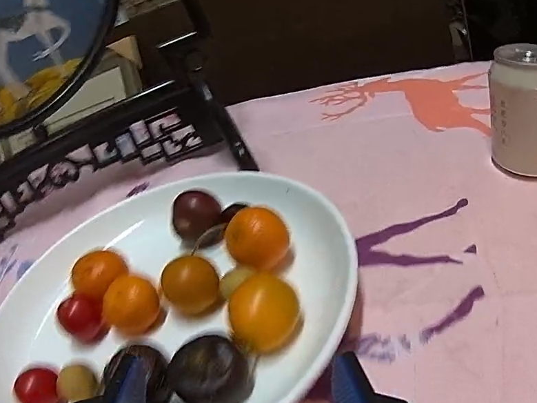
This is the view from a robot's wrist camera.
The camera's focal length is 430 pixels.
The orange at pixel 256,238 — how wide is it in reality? ~1.5 inches
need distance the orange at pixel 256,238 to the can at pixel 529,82 ~8.4 inches
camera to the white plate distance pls ~11.1 inches
